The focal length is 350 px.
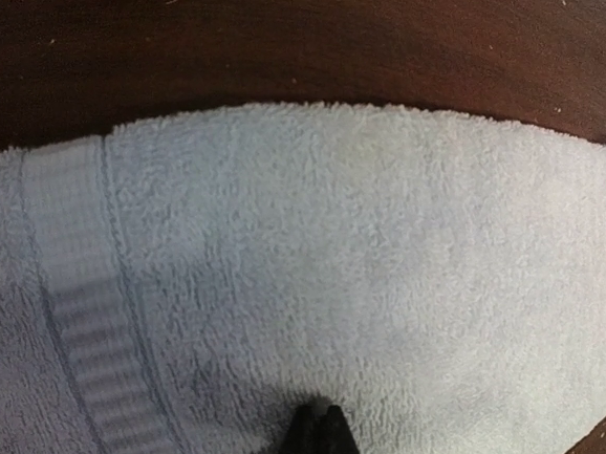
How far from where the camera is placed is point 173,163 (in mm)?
80

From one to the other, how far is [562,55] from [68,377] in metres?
0.255

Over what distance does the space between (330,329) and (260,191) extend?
0.132 feet

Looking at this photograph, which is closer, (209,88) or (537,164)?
(209,88)

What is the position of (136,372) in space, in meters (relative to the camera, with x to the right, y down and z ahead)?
(-0.041, 0.036, 0.076)

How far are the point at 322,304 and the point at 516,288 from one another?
79mm

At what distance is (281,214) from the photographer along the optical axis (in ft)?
0.292

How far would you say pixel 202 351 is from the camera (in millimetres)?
80

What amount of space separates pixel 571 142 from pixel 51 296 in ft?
0.708

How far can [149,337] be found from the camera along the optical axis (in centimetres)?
7.8

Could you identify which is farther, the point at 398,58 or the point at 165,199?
the point at 398,58

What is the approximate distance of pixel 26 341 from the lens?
6.8 cm

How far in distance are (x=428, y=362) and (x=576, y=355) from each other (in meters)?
0.102

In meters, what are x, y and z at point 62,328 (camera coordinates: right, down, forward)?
(-0.060, 0.025, 0.071)

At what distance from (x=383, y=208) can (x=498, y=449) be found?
0.363ft

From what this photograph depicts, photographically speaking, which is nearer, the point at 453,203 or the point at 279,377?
the point at 279,377

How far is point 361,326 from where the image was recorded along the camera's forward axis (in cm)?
9.3

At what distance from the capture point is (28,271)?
6.9cm

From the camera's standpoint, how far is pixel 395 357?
0.095 meters

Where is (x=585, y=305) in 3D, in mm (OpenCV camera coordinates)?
(141, 38, 134)

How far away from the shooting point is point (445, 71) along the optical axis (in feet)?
0.371
